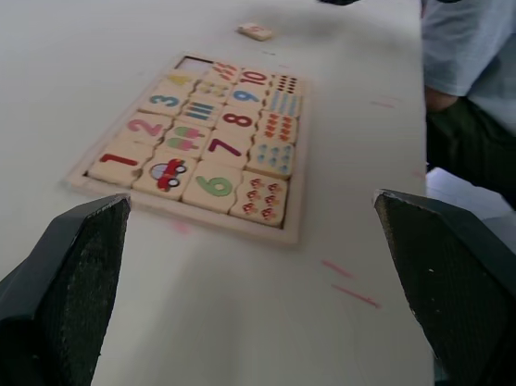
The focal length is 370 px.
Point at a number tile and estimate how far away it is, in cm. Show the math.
Location: (214, 182)
Opposite edges: (190, 179), (235, 192)
Size in pixels = √((235 − 190)² + (192 − 179)²) = 47 px
Actual size ≈ 2.6 cm
Depth = focal length × actual size / size in pixels = 370 × 2.6 / 47 = 20.5 cm
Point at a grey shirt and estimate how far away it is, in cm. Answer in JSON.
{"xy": [470, 34], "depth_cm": 71.1}
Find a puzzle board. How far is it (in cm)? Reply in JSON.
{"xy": [207, 150], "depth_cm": 23.0}
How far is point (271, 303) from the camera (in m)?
0.159
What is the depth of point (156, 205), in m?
0.192
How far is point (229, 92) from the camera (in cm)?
29.3
